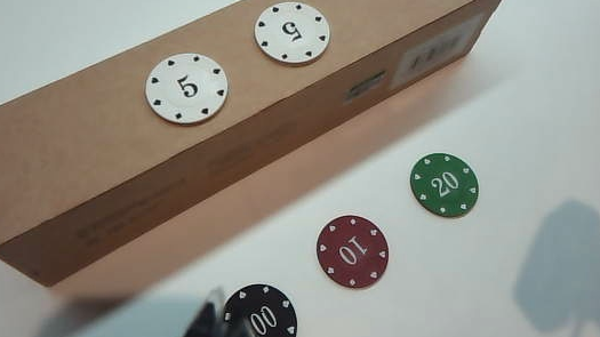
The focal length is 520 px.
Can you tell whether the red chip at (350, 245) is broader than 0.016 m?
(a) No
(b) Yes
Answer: (b)
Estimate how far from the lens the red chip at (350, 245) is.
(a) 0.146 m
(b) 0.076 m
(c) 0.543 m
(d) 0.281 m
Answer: (d)
